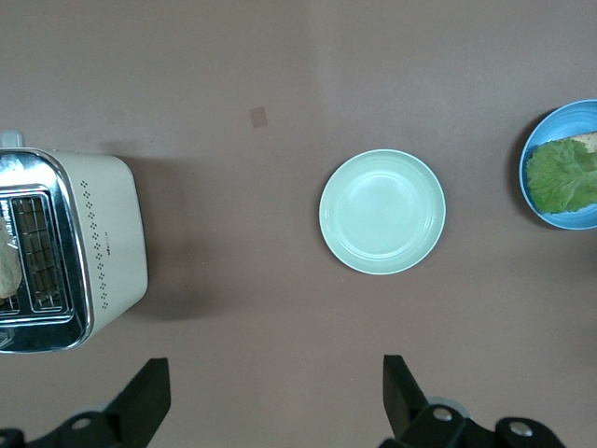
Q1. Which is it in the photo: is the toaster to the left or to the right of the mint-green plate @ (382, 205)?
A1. Left.

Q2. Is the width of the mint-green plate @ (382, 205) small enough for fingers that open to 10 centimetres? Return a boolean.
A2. False

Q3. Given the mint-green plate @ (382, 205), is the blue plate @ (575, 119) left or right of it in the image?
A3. Right.

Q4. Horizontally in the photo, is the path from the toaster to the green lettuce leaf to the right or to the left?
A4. Right.

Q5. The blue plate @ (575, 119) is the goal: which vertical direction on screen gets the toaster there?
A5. Up.

